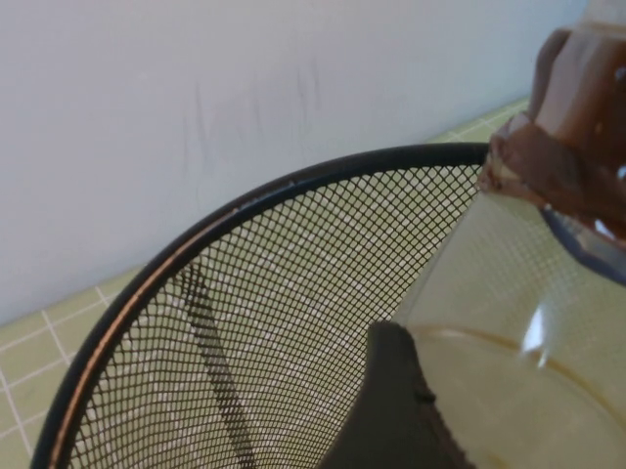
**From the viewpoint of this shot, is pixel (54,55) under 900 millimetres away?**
Yes.

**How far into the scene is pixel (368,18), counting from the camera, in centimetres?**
53.3 centimetres.

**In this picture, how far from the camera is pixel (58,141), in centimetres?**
45.7 centimetres.

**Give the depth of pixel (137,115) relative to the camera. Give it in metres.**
0.479 metres.

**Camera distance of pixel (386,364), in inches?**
3.6 inches.

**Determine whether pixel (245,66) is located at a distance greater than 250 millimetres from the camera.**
Yes.

